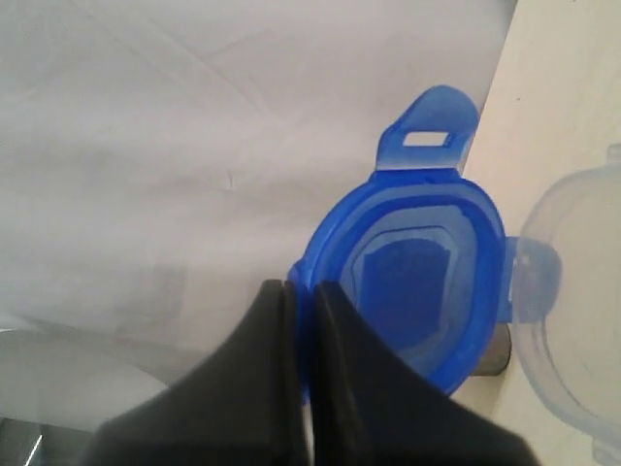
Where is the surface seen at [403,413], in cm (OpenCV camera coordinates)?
(1.2, 2.6, 6.2)

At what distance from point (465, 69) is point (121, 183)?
0.386 metres

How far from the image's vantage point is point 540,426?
38.7 cm

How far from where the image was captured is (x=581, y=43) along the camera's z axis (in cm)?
39.9

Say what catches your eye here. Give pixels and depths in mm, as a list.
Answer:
- lid [417, 282]: 158 mm

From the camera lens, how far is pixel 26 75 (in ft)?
1.528

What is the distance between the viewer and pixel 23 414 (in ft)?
1.808

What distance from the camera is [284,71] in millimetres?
492

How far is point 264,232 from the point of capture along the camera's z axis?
0.539 m

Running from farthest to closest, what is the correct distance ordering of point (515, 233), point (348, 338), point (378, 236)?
point (515, 233)
point (378, 236)
point (348, 338)

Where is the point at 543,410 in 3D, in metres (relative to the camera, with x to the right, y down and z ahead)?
(0.188, 0.159, 0.386)

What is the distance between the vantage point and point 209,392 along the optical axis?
6.5 cm

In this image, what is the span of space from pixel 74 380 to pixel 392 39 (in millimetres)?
515

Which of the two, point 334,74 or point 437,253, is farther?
point 334,74

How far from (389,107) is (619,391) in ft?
1.078

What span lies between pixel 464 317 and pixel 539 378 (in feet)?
0.937

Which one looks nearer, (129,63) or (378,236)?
(378,236)

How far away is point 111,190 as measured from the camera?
504mm
